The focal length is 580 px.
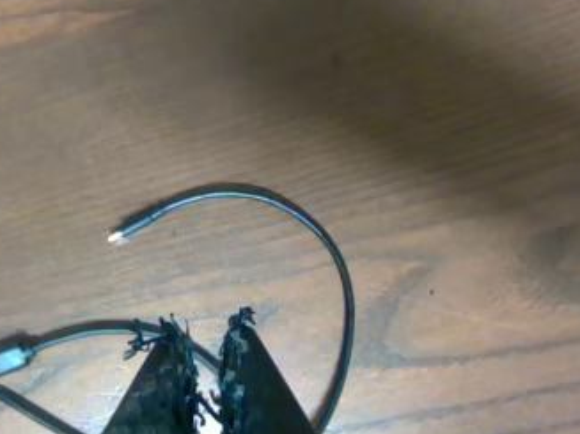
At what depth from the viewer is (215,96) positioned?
31.1 centimetres

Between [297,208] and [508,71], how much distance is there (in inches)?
5.39

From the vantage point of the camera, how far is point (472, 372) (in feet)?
1.003

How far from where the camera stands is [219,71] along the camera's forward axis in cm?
31.2

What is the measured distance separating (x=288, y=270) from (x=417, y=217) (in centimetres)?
7.2

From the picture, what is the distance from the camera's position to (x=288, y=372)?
0.975ft

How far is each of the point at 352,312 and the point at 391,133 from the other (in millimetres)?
96

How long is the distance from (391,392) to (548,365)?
0.078 meters

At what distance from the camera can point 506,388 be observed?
12.07 inches

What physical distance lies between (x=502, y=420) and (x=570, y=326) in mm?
57

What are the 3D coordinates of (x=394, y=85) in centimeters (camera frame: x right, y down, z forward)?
(5.5, -7.2, 32.0)

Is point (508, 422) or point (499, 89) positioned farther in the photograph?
point (499, 89)

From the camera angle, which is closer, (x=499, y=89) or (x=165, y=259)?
(x=165, y=259)

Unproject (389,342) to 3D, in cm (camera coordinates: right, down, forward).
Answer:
(4.8, 6.2, 30.4)

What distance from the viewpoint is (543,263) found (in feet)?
1.036

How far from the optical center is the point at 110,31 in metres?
0.310

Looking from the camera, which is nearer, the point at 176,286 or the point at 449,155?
the point at 176,286

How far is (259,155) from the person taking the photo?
1.014 ft

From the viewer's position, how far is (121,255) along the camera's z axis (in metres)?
0.296

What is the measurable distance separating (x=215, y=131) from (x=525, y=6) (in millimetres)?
185

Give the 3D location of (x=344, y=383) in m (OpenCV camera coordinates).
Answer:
(0.026, 0.082, 0.299)
